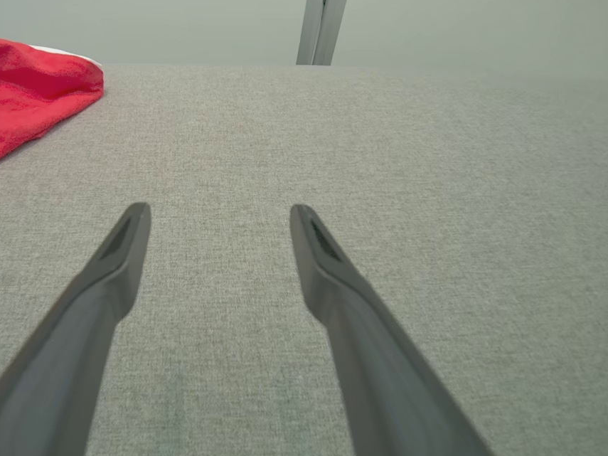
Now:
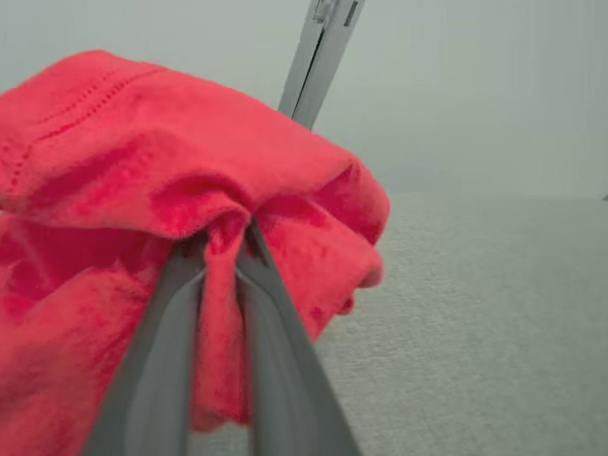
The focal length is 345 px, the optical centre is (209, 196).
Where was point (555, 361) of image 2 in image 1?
[488, 114]
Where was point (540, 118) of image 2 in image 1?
[565, 6]
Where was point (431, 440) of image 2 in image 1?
[359, 131]
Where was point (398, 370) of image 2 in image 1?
[346, 108]
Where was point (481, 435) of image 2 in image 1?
[401, 132]
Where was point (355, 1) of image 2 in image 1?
out of view
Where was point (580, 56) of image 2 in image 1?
out of view
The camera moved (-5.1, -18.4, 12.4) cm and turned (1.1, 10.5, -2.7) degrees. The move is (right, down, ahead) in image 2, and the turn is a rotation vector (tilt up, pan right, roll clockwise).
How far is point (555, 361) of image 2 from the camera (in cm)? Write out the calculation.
In image 1: (488, 114)
Lens distortion: too large to triangulate
Depth ≈ 24.3 cm
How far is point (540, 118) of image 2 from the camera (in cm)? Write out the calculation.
In image 1: (565, 6)
Lens distortion: too large to triangulate
Depth ≈ 65.6 cm
